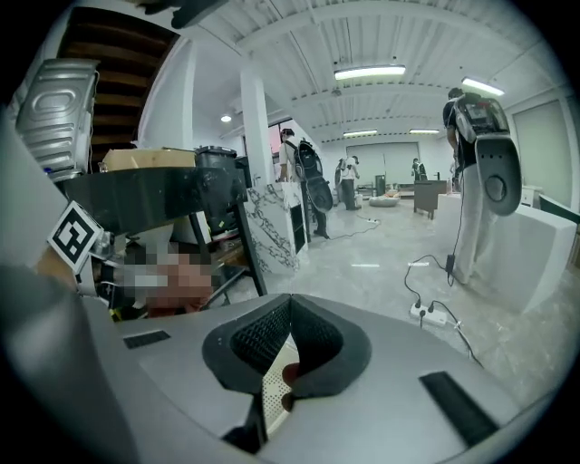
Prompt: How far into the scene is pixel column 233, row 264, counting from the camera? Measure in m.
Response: 1.101 metres

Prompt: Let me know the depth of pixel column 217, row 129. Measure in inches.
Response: 231.2 inches

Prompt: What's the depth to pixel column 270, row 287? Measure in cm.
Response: 104.8 centimetres

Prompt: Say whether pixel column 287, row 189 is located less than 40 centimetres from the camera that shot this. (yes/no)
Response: no

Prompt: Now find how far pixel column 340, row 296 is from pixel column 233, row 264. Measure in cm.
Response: 88.5 centimetres

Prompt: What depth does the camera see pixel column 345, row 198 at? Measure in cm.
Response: 373.1 centimetres

